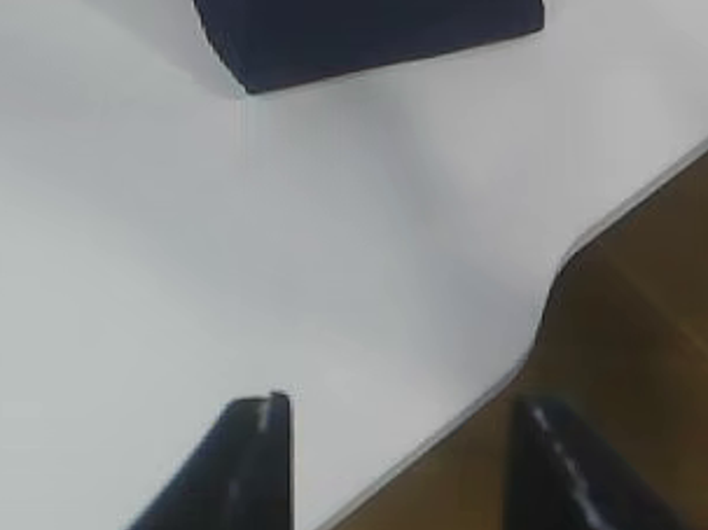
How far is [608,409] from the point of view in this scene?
3.900 ft

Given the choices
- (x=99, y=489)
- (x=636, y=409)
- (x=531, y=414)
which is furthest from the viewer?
(x=636, y=409)

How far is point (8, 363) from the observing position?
44.6 cm

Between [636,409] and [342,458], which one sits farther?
[636,409]

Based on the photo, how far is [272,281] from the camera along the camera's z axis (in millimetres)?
456

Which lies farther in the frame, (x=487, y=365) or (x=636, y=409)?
(x=636, y=409)

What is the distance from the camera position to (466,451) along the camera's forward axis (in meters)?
1.177

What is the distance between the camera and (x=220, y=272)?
0.458 metres

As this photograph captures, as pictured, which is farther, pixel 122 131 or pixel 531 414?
pixel 122 131

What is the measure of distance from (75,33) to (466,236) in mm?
199

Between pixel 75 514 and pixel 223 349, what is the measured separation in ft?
0.256

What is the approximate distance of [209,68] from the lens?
49.8cm

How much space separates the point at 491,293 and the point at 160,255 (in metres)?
0.133

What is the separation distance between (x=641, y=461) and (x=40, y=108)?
2.746ft

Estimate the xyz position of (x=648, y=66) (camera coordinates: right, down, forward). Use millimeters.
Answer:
(127, -86, 489)

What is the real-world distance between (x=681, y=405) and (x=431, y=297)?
0.808 m

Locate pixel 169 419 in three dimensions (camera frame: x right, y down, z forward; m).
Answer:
(-0.068, 0.057, 0.435)

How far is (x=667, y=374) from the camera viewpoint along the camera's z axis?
1202mm

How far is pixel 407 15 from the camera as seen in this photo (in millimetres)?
457

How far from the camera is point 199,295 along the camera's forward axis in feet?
1.490

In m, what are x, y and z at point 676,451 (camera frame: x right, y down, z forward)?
(0.324, 0.187, 1.170)

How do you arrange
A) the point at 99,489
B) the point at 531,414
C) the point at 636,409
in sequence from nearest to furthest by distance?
the point at 531,414 → the point at 99,489 → the point at 636,409

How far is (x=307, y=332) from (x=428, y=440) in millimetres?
62
